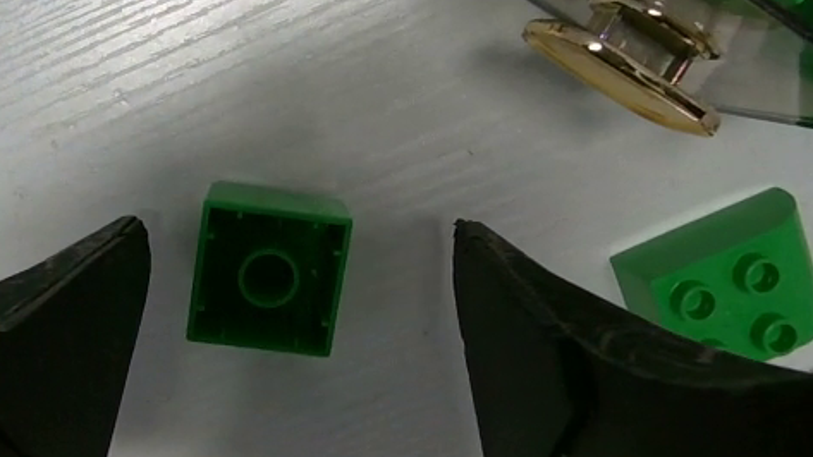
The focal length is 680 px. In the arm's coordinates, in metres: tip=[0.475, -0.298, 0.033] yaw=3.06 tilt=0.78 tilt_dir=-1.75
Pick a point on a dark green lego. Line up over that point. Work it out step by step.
Dark green lego: pixel (272, 270)
Where the gripper would land: (298, 235)
Error right in the image ≈ -0.006 m
Error up in the image ≈ -0.008 m
Image right, in the arm's axes = (cos(yaw), sin(yaw)) = (cos(3.06), sin(3.06)) = (-0.997, 0.082)
Image up, in the arm's axes = (-sin(yaw), cos(yaw)) = (-0.082, -0.997)
Move = error right × image right + error up × image up = -0.006 × (-0.997, 0.082) + (-0.008) × (-0.082, -0.997) = (0.007, 0.007) m
Target = tip + move = (0.475, -0.298) + (0.007, 0.007) = (0.482, -0.291) m
Distance to move = √(0.007² + 0.007²) = 0.010 m
Lined up before moving (within 0.02 m)? 0.010 < 0.02, so yes
